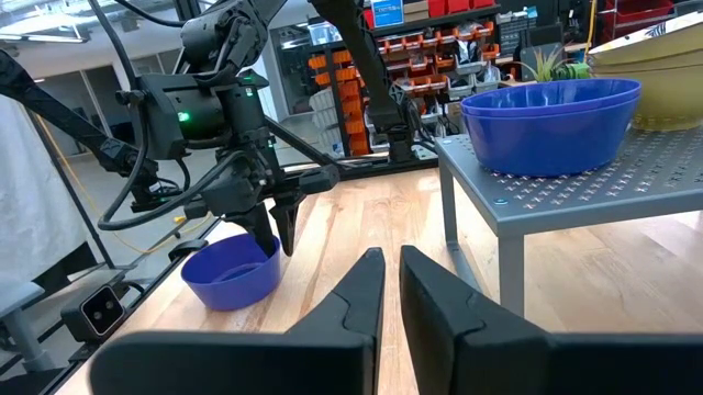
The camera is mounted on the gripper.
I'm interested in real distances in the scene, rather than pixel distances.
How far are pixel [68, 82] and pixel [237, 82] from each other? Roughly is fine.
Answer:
4.82 meters
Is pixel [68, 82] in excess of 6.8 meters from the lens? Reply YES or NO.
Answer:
NO
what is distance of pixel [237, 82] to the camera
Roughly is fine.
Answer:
0.37 meters
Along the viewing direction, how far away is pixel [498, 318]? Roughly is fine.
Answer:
0.06 meters
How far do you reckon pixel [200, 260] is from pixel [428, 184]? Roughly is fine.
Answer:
0.41 meters
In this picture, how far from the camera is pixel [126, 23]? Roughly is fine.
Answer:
3.63 meters
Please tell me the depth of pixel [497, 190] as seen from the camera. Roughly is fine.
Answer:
0.24 meters
